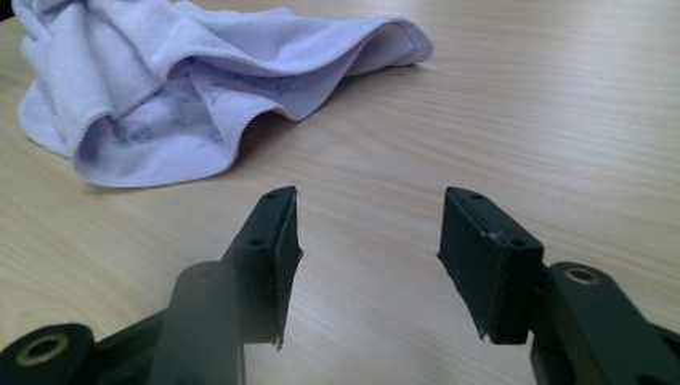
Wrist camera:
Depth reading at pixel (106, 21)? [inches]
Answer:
roughly 10.7 inches
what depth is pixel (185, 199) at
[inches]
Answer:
roughly 8.4 inches
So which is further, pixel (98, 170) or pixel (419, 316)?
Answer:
pixel (98, 170)
